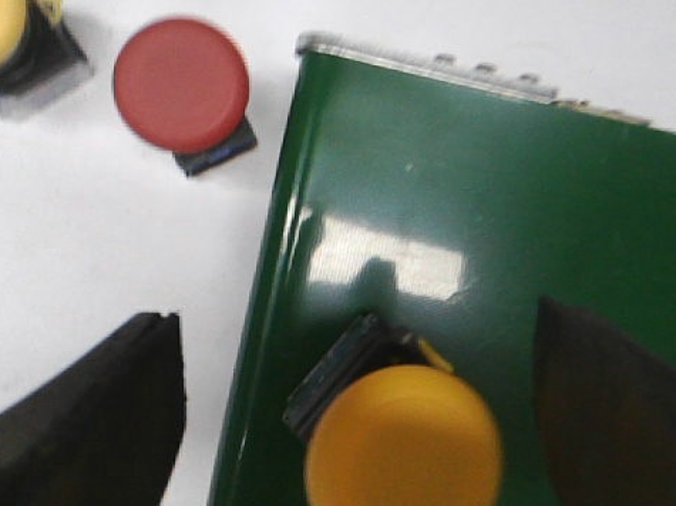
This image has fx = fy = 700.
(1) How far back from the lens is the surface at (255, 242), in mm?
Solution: Approximately 274 millimeters.
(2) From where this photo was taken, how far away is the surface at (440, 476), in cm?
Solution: It's roughly 14.6 centimeters from the lens.
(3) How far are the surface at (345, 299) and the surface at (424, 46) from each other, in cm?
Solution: Around 12.3 centimeters, point to point.
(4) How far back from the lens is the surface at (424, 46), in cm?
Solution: Somewhere near 27.6 centimeters.
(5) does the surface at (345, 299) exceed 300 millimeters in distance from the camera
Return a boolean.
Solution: false
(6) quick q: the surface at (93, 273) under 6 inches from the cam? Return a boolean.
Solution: false
